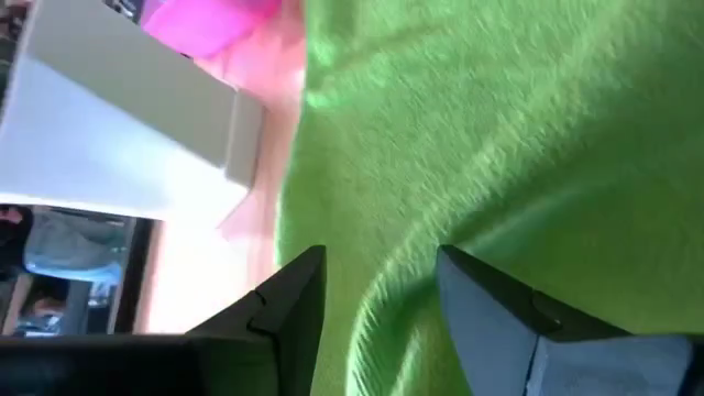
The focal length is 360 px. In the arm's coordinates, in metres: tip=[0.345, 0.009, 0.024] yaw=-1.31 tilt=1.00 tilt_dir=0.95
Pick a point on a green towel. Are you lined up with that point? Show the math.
Green towel: at (536, 166)
Spot straight below the gripper: (451, 276)
Offset right in the picture ≈ 0.039 m
Offset up in the picture ≈ 0.029 m
Picture right, in the arm's axes = (cos(yaw), sin(yaw)) = (cos(-1.31), sin(-1.31)) = (0.258, -0.966)
Picture up, in the arm's axes = (-sin(yaw), cos(yaw)) = (0.966, 0.258)
Move = offset right * picture right + offset up * picture up = 0.039 * (0.258, -0.966) + 0.029 * (0.966, 0.258) = (0.038, -0.030) m
Goal = tip + move = (0.345, 0.009) + (0.038, -0.030) = (0.383, -0.021) m
Distance to move = sqrt(0.038^2 + (-0.030)^2) = 0.048 m
Lined up (within 0.02 m)? 0.048 >= 0.02, so no
